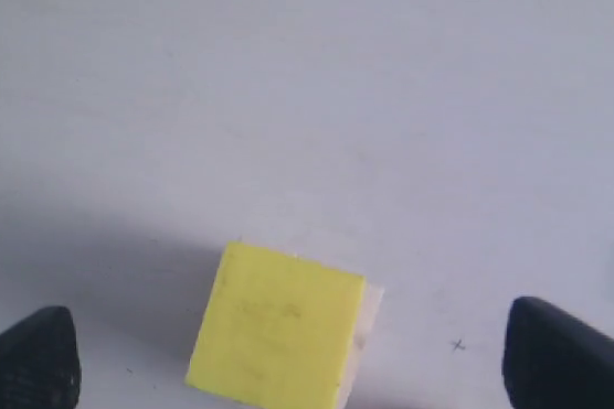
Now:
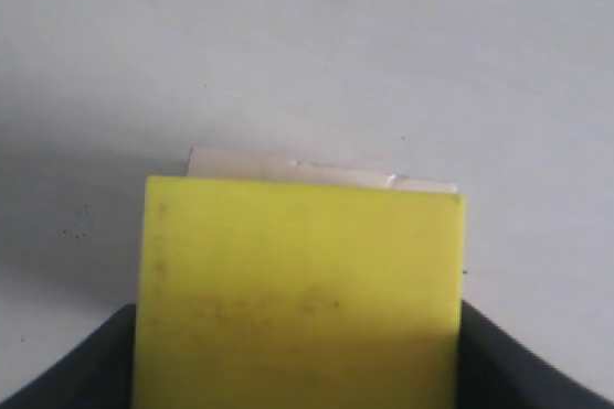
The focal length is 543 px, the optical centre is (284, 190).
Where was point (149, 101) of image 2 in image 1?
[248, 221]
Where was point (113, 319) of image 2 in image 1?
on the gripper
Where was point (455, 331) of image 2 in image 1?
moved
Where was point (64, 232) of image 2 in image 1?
[187, 307]
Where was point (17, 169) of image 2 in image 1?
[159, 264]
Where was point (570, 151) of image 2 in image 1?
[529, 259]
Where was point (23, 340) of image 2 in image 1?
[154, 384]
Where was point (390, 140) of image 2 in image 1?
[408, 249]
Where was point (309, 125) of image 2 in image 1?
[353, 237]
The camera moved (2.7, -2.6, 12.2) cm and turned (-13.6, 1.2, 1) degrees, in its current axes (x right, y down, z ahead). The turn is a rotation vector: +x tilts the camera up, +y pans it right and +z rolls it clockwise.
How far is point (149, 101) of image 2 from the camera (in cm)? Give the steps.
In image 1: (248, 221)
Lens distortion: small
Corrected for the turn = (248, 221) rotated by (13.6, -1.2, -1) degrees = (235, 92)
Disparity in x = 235 − 149 = 86 px
Pixels from centre = 235 − 284 = -49 px
Depth = (focal length × move right − pixels from centre × move ahead) ÷ disparity = (543 × 2.7 − (-49) × 12.2) ÷ 86 = (1466.1 − (-597.8)) ÷ 86 = 2063.9 ÷ 86 = 24.0 cm
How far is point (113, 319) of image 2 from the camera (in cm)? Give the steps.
In image 1: it moves with the camera, so can't triangulate
Depth by eye ≈ 11.0 cm
